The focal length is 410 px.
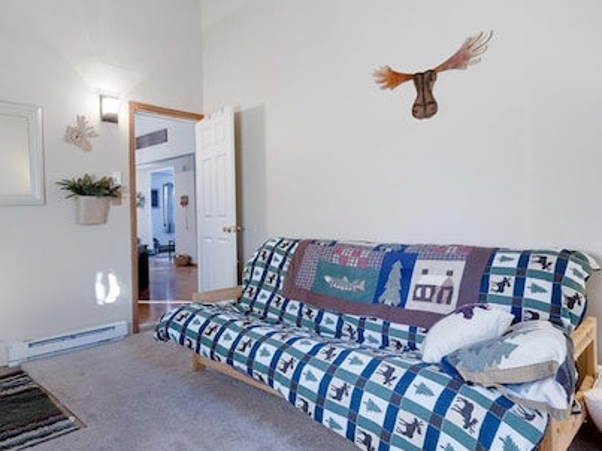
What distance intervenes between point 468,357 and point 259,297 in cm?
150

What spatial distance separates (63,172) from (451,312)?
2829mm

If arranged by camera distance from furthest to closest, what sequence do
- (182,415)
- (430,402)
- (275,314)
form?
1. (275,314)
2. (182,415)
3. (430,402)

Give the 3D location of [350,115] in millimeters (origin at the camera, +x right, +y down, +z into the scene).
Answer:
(333, -778, 2985)

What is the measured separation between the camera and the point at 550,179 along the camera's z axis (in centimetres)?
226

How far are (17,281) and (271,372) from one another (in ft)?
6.96

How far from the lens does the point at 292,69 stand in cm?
330

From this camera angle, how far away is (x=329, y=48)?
10.1 feet

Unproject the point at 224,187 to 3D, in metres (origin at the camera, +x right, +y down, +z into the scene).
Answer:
(-0.68, -0.33, 3.58)

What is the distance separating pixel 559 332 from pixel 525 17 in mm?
1675

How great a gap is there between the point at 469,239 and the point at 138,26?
3.13 metres

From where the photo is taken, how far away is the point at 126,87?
338cm

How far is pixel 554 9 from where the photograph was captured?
7.24 ft

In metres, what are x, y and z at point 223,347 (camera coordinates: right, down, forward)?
(-0.41, 0.63, 2.10)

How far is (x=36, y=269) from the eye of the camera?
9.42 feet

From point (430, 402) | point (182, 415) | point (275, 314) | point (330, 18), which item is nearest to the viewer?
point (430, 402)

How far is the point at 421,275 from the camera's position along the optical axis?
2216 mm

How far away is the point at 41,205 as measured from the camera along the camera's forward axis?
2.88 m

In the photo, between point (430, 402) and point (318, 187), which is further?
point (318, 187)

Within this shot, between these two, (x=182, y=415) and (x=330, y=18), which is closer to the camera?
(x=182, y=415)

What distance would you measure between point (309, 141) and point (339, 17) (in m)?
0.89

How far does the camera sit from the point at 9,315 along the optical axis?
2733 mm
